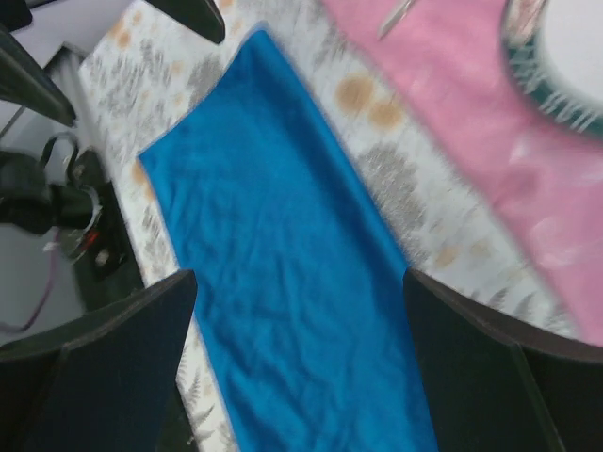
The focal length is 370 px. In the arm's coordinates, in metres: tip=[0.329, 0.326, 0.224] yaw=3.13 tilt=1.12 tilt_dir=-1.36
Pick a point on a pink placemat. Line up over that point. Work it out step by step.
Pink placemat: at (537, 171)
Spot straight below the gripper: (393, 293)
Gap right in the picture ≈ 0.113 m
Gap up in the picture ≈ 0.083 m
Picture right, in the arm's axes = (cos(yaw), sin(yaw)) = (cos(3.13), sin(3.13)) = (-1.000, 0.012)
Picture up, in the arm's axes = (-sin(yaw), cos(yaw)) = (-0.012, -1.000)
Move = gap right * picture right + gap up * picture up = 0.113 * (-1.000, 0.012) + 0.083 * (-0.012, -1.000) = (-0.114, -0.082) m
New position = tip + move = (0.329, 0.326) + (-0.114, -0.082) = (0.215, 0.244) m
Length of the move = sqrt((-0.114)^2 + (-0.082)^2) = 0.140 m
Already lined up (within 0.02 m)? 0.140 >= 0.02, so no
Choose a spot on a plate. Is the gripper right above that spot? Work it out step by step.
Plate: at (551, 37)
Spot straight below the gripper: (393, 293)
Gap right in the picture ≈ 0.135 m
Gap up in the picture ≈ 0.190 m
Picture right, in the arm's axes = (cos(yaw), sin(yaw)) = (cos(3.13), sin(3.13)) = (-1.000, 0.012)
Picture up, in the arm's axes = (-sin(yaw), cos(yaw)) = (-0.012, -1.000)
Move = gap right * picture right + gap up * picture up = 0.135 * (-1.000, 0.012) + 0.190 * (-0.012, -1.000) = (-0.137, -0.188) m
New position = tip + move = (0.329, 0.326) + (-0.137, -0.188) = (0.192, 0.138) m
Length of the move = sqrt((-0.137)^2 + (-0.188)^2) = 0.233 m
Lined up (within 0.02 m)? 0.233 >= 0.02, so no
